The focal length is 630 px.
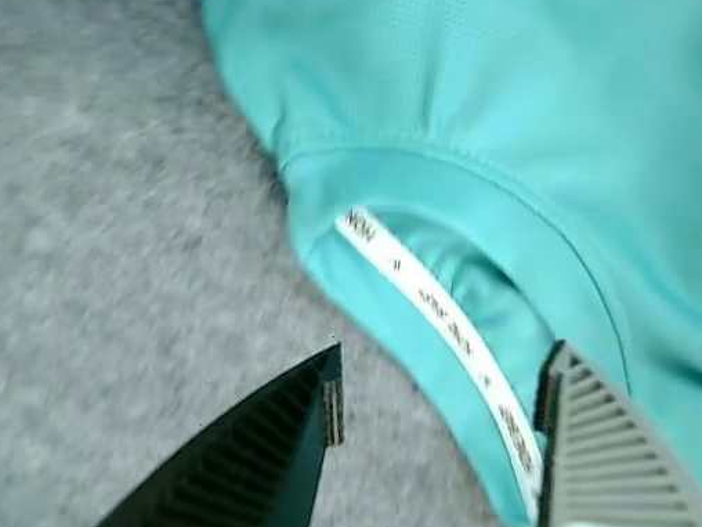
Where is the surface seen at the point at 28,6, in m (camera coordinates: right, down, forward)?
(-0.083, -0.066, 0.164)

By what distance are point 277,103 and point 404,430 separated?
11.4 cm

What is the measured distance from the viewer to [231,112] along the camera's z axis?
174 mm

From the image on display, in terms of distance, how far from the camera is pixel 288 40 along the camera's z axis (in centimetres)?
16.0

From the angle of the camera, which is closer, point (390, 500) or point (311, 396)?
point (311, 396)

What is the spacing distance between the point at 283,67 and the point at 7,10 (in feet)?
0.238

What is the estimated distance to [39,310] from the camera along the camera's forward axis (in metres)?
0.196

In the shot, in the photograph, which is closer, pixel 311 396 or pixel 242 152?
pixel 311 396

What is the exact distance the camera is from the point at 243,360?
7.87 inches

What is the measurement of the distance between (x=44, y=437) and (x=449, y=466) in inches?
5.31

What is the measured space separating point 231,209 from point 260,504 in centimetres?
10.9

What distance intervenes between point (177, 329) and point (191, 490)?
11.2 centimetres

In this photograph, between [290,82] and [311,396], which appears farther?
[290,82]

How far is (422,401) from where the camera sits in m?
0.204

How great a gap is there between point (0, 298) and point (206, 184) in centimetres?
7.4

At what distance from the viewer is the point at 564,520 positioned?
78 mm

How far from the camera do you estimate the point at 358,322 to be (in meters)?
0.188

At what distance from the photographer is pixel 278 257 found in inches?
7.45

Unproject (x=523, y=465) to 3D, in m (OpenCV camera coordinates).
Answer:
(0.056, 0.066, 0.205)

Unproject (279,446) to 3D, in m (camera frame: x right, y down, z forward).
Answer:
(-0.011, 0.029, 0.102)

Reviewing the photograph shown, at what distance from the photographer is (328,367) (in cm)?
12.6
